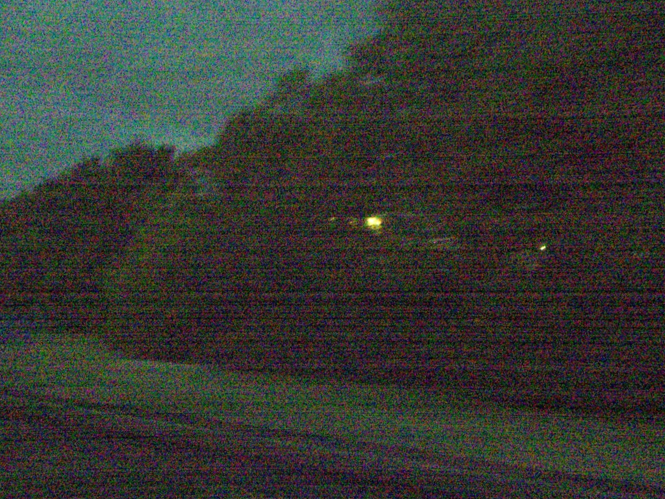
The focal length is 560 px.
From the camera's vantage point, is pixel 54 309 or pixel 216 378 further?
pixel 54 309

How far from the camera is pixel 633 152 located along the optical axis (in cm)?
1181

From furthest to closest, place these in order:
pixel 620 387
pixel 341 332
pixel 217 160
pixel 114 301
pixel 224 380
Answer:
1. pixel 114 301
2. pixel 217 160
3. pixel 341 332
4. pixel 224 380
5. pixel 620 387

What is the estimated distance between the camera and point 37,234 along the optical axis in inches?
1496

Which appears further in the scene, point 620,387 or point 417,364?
point 417,364

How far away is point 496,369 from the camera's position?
14935 millimetres

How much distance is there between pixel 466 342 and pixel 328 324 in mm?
4138

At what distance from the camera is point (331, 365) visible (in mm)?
16878

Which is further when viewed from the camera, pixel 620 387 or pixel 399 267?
pixel 399 267

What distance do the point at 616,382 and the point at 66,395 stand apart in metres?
10.1

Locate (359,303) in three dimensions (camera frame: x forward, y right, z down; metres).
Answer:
(16.57, 0.77, 1.51)

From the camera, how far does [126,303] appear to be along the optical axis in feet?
80.1

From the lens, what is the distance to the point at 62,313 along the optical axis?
3784cm

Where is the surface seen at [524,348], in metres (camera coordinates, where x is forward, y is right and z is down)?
(13.83, 4.60, 2.31)

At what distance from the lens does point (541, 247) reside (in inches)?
516

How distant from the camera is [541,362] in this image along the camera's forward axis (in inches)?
515

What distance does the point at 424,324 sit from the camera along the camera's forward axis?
1536 centimetres

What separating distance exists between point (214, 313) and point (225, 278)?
2.15 m

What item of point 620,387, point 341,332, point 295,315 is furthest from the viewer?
point 295,315

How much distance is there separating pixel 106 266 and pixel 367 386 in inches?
922

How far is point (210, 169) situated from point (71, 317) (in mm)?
18544

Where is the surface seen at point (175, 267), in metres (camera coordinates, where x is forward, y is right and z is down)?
(20.47, -5.82, 0.64)

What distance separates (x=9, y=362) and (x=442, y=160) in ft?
39.7
